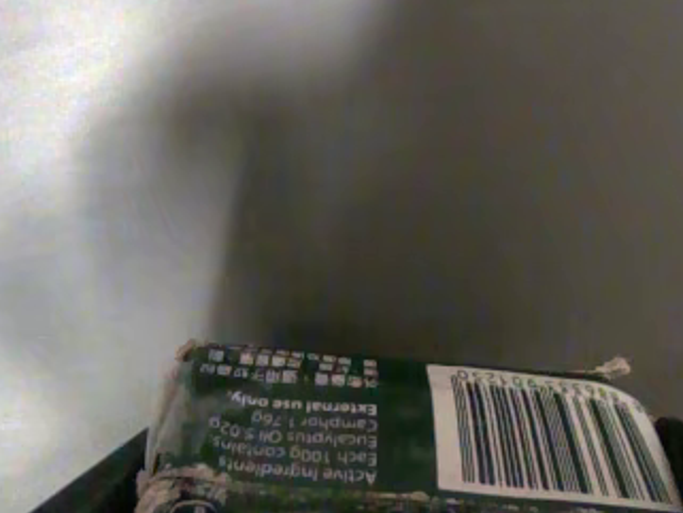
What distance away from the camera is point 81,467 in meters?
0.113

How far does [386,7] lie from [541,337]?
62mm

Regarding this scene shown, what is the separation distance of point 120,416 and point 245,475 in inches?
1.95

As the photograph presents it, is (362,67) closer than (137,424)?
Yes

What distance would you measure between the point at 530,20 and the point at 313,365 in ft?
0.178

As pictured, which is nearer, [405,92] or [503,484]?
[503,484]

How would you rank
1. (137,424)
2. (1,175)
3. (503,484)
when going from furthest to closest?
(137,424) > (1,175) > (503,484)

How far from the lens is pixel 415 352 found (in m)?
0.114

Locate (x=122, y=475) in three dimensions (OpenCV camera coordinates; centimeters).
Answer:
(-2.5, 2.5, 8.3)

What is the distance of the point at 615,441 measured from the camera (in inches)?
2.88

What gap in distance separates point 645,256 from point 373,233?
0.158 feet

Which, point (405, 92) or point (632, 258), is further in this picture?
point (632, 258)

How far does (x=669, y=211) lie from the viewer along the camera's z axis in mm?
110

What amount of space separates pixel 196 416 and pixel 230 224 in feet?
0.110

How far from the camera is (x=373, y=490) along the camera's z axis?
0.218 ft

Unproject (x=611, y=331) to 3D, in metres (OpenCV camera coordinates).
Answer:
(0.048, 0.013, 0.120)

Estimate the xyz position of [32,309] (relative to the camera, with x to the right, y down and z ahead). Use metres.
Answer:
(-0.042, 0.007, 0.099)

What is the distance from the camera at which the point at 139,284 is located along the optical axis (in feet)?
0.327

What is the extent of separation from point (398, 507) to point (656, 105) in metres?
0.071

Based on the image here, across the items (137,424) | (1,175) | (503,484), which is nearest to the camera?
(503,484)

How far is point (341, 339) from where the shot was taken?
110 mm

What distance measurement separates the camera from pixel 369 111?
0.093 metres

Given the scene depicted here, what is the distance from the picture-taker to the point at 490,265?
109 millimetres
